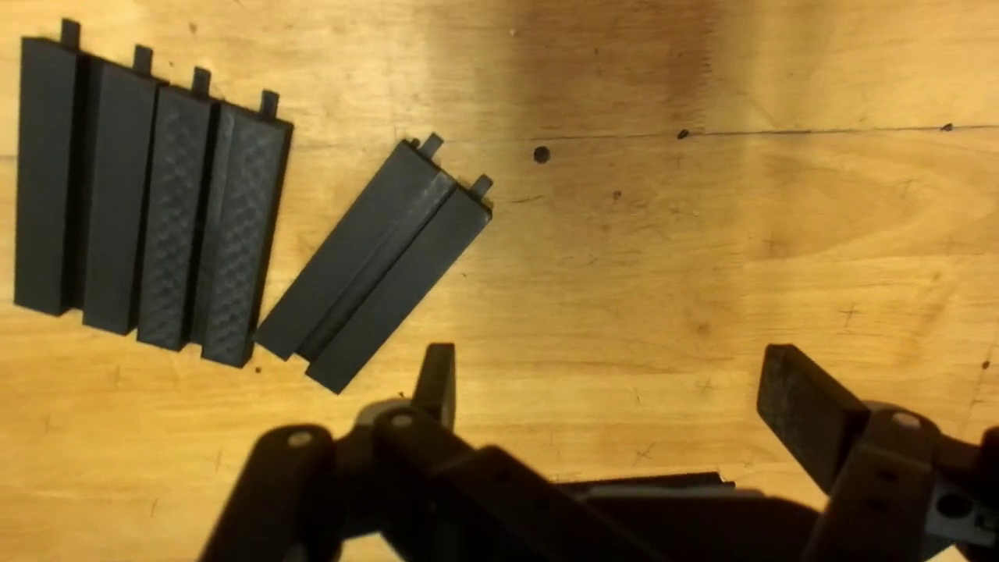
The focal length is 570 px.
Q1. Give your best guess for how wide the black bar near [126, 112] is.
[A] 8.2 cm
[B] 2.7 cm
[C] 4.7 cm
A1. B

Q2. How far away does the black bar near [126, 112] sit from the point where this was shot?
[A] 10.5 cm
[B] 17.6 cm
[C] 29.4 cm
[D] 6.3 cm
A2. C

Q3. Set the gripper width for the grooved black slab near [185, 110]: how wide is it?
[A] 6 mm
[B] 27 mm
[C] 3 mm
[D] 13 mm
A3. B

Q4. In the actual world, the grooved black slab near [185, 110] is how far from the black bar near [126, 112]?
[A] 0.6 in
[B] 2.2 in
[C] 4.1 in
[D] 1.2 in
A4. D

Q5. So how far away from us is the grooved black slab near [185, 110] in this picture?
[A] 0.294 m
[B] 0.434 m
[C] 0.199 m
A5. A

